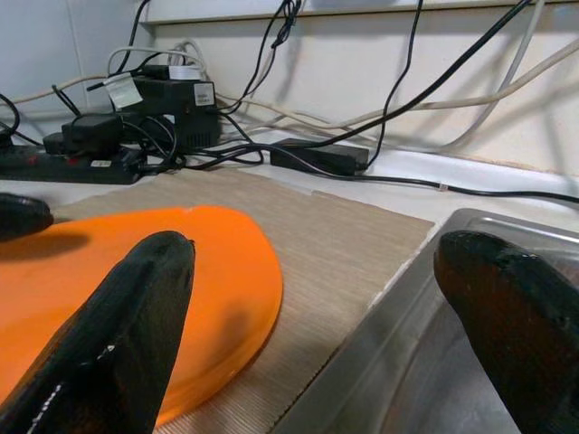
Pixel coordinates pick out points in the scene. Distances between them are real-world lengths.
How far does pixel x=474, y=87 sit from pixel x=205, y=86?
About 400 millimetres apart.
Find the distance between pixel x=552, y=399 and the camera.
It's 62 millimetres away.
For this image, determine the depth of pixel x=154, y=380.
Close to 71 millimetres.
Give me the range from the camera to pixel x=307, y=250.
305 millimetres, roughly.
